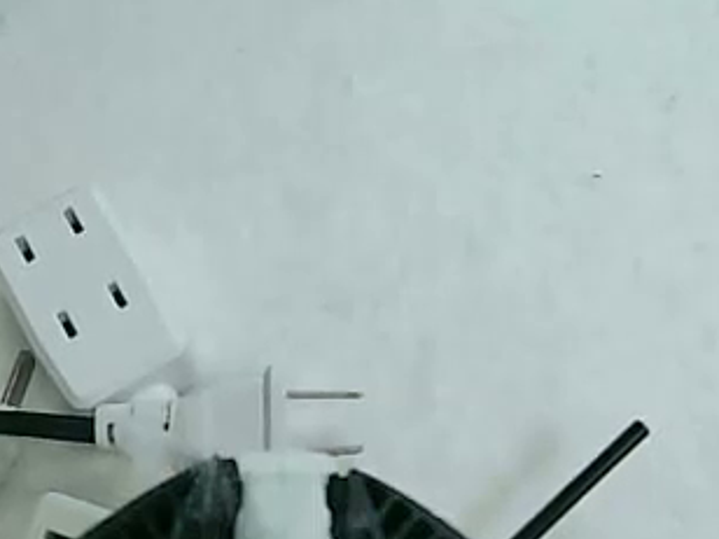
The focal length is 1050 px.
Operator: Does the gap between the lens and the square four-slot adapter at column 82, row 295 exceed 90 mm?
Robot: Yes
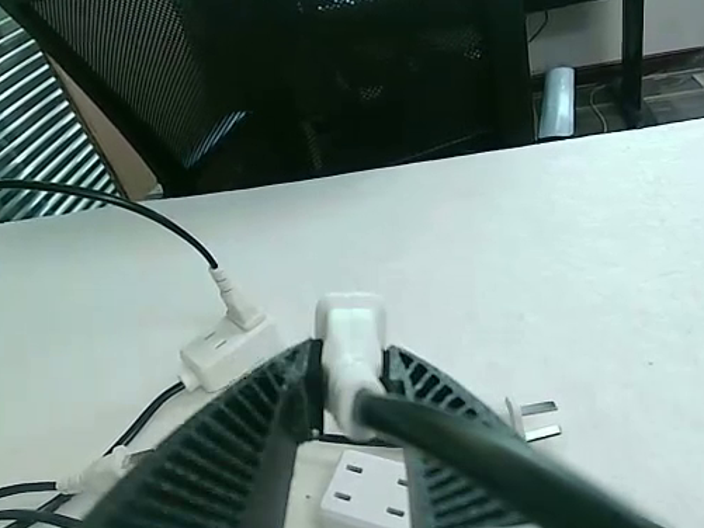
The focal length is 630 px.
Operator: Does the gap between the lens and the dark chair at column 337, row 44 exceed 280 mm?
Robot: Yes
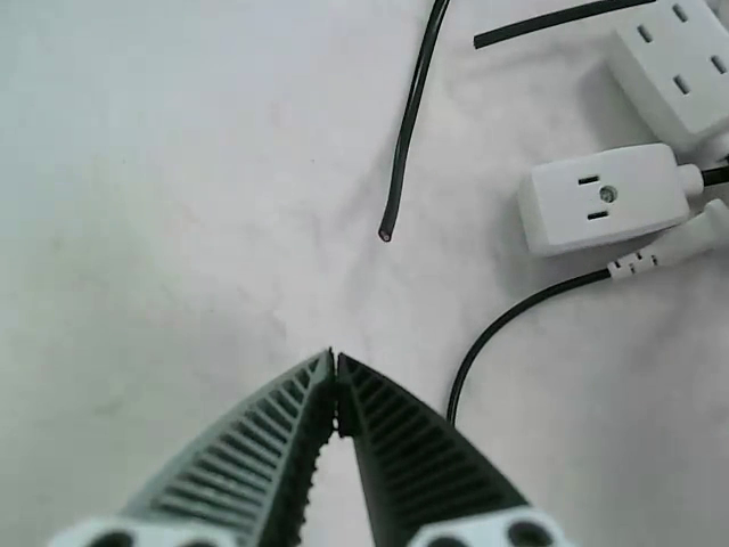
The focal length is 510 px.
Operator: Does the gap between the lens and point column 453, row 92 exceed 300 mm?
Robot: No
